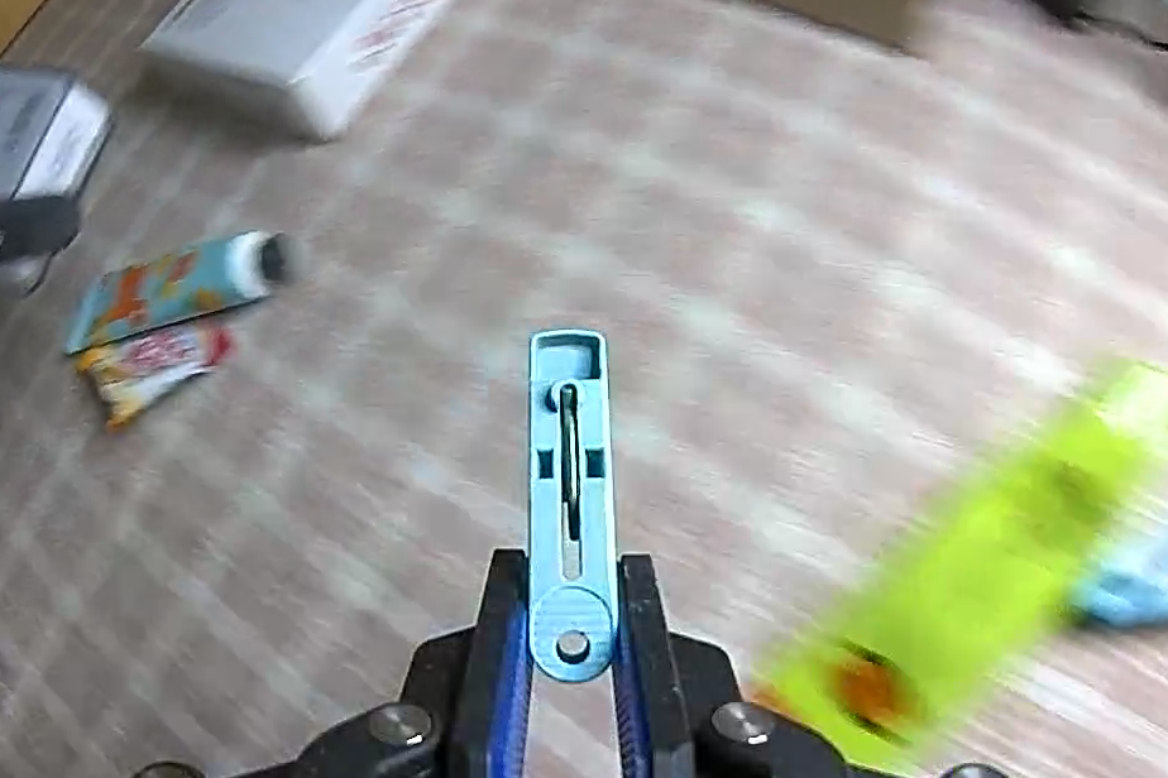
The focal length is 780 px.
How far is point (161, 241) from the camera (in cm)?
31.1
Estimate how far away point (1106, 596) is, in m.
0.17
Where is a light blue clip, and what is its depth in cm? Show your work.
Position in the image: (558, 359)
Edge pixels: (529, 505), (612, 505)
Size in the image = 612 - 529 = 83 px
Physical size: about 1.3 cm
Distance from the camera = focal length * physical size / size in the image = 780 * 1.3 / 83 = 12.2 cm
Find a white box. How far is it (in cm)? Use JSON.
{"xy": [298, 23], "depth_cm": 29.1}
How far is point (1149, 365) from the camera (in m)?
0.20
